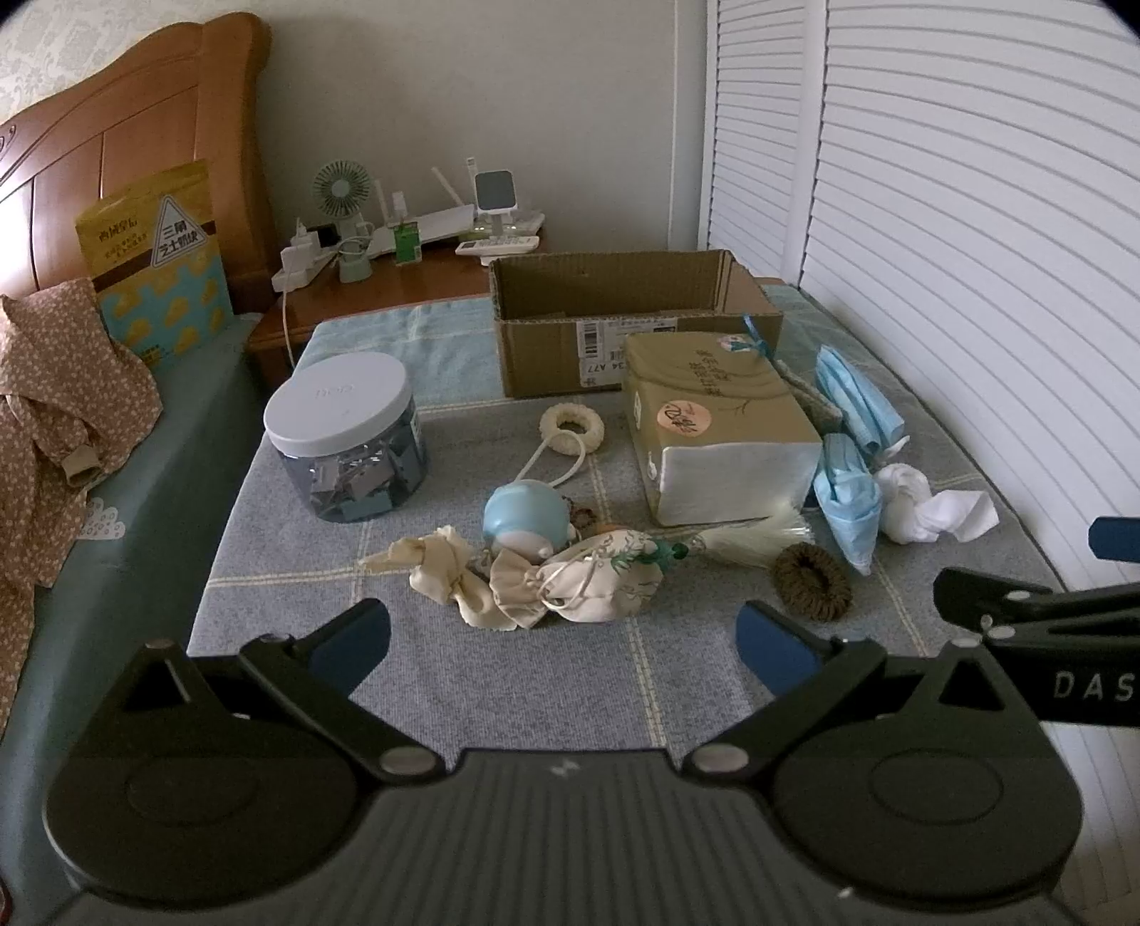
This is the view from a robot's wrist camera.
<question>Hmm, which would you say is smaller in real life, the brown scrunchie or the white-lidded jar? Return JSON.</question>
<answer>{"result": "brown scrunchie"}</answer>
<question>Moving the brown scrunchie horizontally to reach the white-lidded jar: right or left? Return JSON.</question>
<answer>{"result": "left"}</answer>
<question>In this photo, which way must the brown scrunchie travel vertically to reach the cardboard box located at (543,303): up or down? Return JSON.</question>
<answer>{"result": "up"}</answer>
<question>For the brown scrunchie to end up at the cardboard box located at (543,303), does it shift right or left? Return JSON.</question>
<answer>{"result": "left"}</answer>
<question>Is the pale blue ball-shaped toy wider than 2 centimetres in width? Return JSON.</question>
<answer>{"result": true}</answer>
